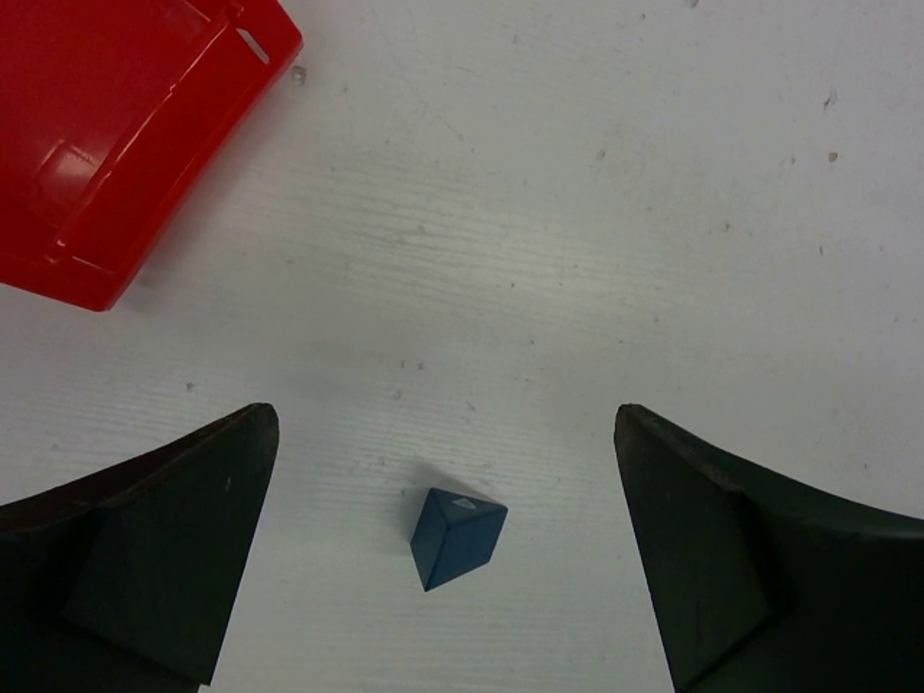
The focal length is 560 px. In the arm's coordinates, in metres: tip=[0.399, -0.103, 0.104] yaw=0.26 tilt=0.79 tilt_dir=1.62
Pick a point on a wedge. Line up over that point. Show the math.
Wedge: at (456, 537)
Where the gripper would land: (399, 389)
Offset right in the image ≈ 0.021 m
Offset up in the image ≈ -0.057 m
Image right, in the arm's axes = (cos(yaw), sin(yaw)) = (cos(0.26), sin(0.26)) = (0.966, 0.257)
Image up, in the arm's axes = (-sin(yaw), cos(yaw)) = (-0.257, 0.966)
Move = offset right × image right + offset up × image up = 0.021 × (0.966, 0.257) + (-0.057) × (-0.257, 0.966) = (0.035, -0.050) m
Target = tip + move = (0.399, -0.103) + (0.035, -0.050) = (0.434, -0.153) m
Distance to move = √(0.035² + (-0.050)²) = 0.061 m
Lined up to begin with (within 0.02 m)? 0.061 ≥ 0.02, so no
